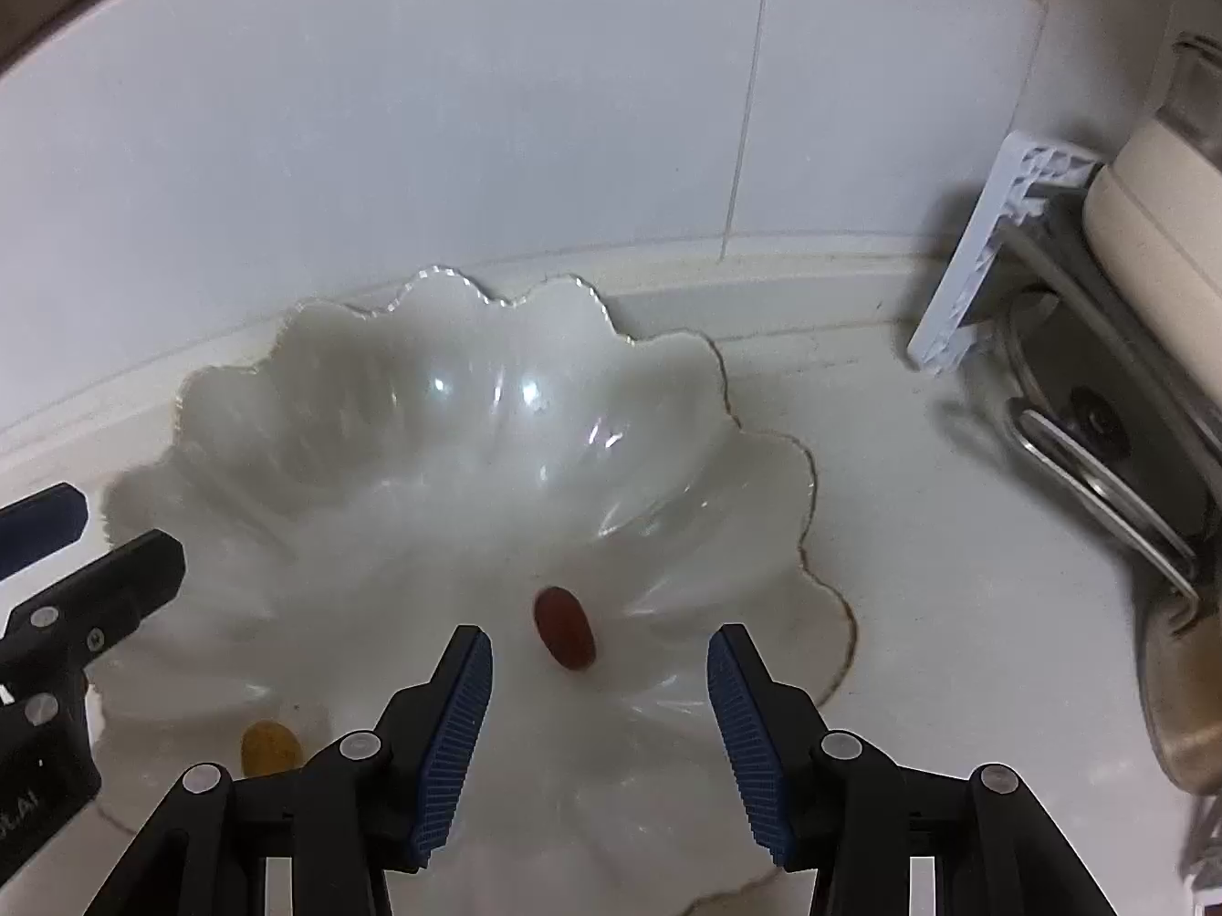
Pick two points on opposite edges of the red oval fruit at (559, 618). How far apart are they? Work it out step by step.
Real size: about 3.5 cm
Edge pixels: (548, 586), (579, 671)
Size in pixels = sqrt((579 - 548)^2 + (671 - 586)^2) = 90 px
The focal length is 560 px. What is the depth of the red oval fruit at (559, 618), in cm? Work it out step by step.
Depth = focal length * real size / size in pixels = 560 * 3.5 / 90 = 21.8 cm
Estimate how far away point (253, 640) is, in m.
0.204
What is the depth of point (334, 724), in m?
0.193
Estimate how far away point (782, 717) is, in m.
0.082
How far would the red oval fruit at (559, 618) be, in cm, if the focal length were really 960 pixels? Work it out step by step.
Depth = focal length * real size / size in pixels = 960 * 3.5 / 90 = 37.3 cm
